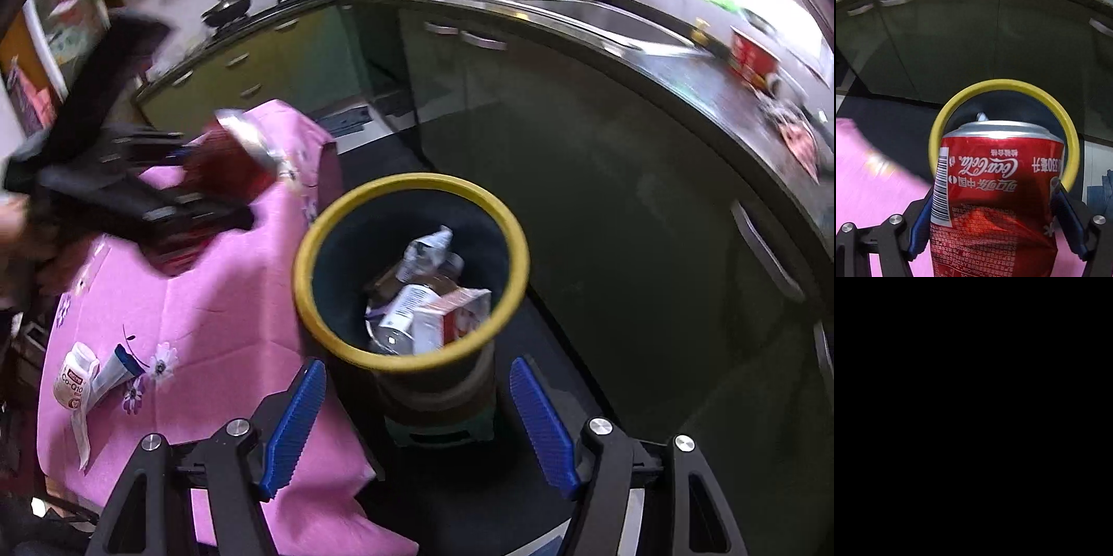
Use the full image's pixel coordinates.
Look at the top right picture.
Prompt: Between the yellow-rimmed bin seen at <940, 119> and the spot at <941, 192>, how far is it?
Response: approx 0.207m

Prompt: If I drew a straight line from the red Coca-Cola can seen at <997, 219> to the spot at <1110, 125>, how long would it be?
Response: approx 0.911m

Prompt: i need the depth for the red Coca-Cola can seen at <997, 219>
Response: Roughly 0.070m.

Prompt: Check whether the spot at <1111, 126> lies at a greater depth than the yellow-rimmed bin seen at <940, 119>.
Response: yes

